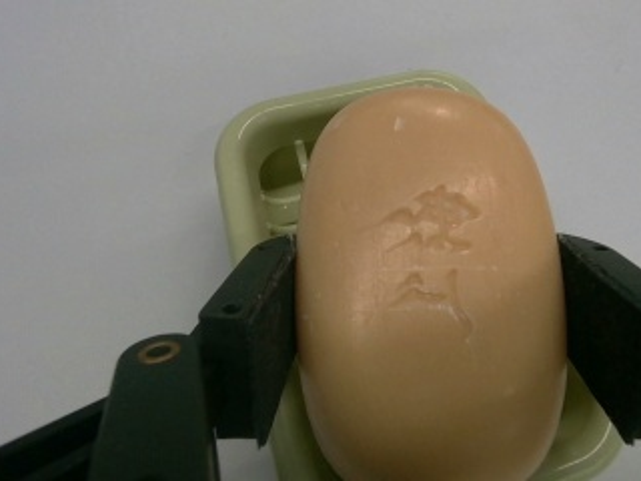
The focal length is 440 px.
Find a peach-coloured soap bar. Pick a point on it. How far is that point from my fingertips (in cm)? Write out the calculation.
Where the fingertips would meet: pixel (417, 269), depth ≈ 11.4 cm
Peach-coloured soap bar: pixel (431, 335), depth ≈ 7.4 cm
Forward = object depth − fingertip depth = 7.4 − 11.4 = -4.0 cm
Right of the fingertips ≈ -0.1 cm
Down from the fingertips ≈ 0.9 cm
Distance = √(forward² + right² + down²) = √((-4.0)² + (-0.1)² + 0.9²) = 4.1 cm
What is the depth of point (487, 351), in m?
0.075
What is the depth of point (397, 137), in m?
0.085
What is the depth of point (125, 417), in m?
0.053
